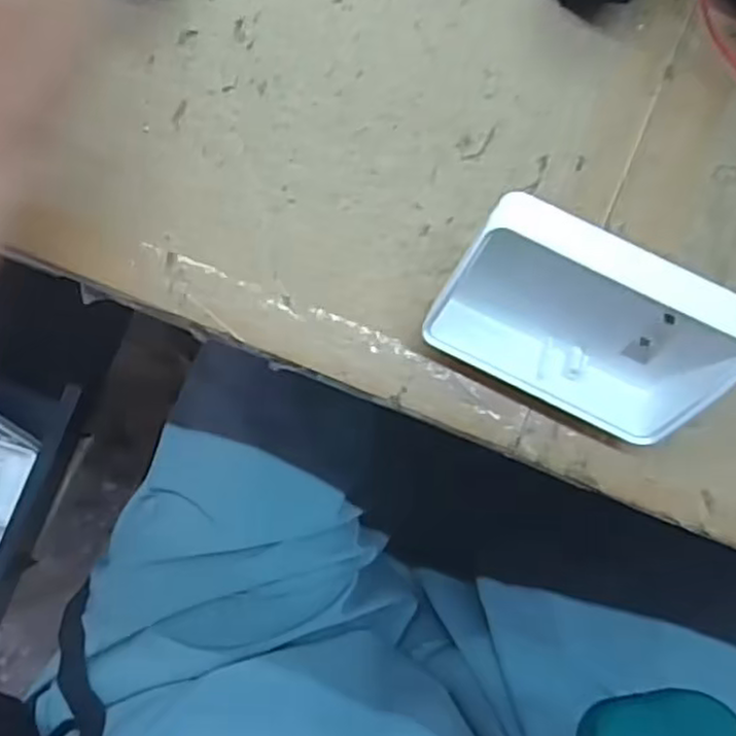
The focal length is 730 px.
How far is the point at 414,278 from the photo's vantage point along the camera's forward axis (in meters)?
0.28

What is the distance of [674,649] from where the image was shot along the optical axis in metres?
0.47

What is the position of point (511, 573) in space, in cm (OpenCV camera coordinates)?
(10.8, 16.5, 59.3)

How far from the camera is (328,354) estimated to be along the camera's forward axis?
0.27m

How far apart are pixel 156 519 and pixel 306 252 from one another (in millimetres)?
244

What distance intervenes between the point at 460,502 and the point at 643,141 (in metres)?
0.39

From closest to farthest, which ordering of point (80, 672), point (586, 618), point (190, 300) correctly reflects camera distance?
point (190, 300)
point (80, 672)
point (586, 618)

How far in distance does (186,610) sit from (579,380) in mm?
266

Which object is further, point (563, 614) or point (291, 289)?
point (563, 614)

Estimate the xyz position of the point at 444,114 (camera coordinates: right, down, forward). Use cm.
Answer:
(2.5, -9.2, 28.4)

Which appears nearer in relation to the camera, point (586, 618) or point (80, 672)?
point (80, 672)

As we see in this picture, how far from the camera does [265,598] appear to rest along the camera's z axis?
427 millimetres

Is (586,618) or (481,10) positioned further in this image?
(586,618)

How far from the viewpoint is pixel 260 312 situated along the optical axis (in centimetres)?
27.1

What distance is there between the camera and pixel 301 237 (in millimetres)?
275

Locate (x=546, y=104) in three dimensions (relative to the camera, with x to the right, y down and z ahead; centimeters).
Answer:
(6.2, -9.6, 28.9)

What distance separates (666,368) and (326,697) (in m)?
0.24

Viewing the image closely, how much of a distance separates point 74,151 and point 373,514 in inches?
18.61

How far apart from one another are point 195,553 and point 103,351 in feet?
0.63

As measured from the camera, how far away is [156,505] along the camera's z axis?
0.45 meters

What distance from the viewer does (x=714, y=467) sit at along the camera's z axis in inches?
11.25

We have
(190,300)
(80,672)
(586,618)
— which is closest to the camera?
(190,300)

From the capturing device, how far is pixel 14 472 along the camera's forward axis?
0.49 meters
